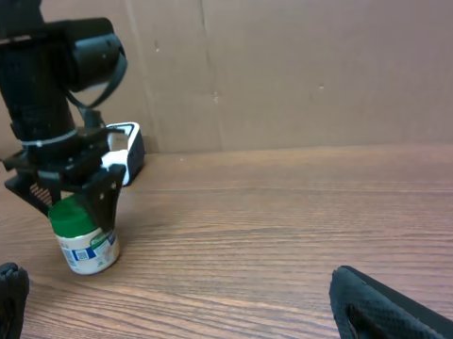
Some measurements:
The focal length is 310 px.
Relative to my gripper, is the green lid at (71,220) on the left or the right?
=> left
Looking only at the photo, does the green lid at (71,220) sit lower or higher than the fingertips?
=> higher
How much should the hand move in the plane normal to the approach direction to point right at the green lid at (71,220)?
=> left: 0.128 meters / down: 0.123 meters
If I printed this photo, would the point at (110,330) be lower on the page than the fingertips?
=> yes
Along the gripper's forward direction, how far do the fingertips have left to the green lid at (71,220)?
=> approximately 0.212 meters
